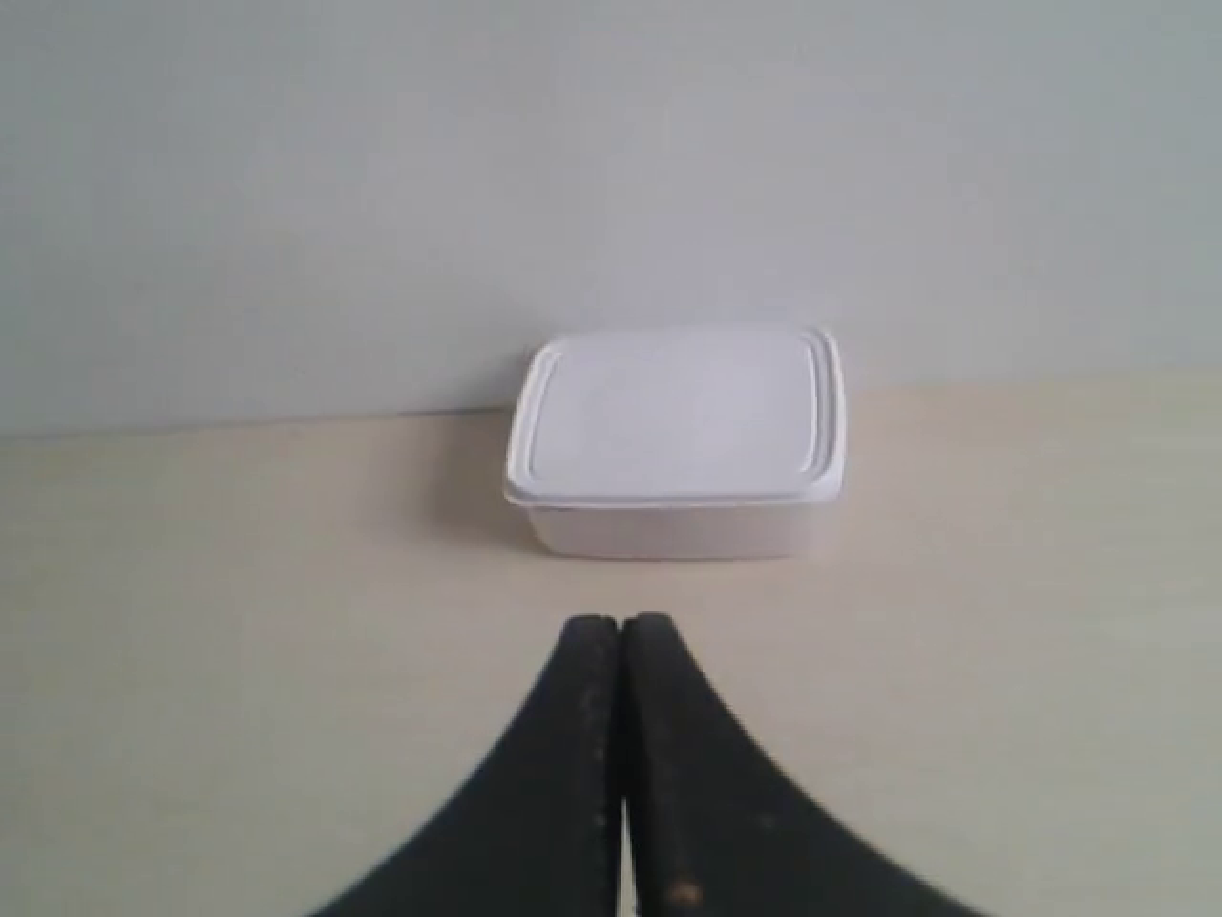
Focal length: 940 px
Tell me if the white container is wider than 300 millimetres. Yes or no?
No
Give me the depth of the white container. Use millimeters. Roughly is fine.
482 millimetres
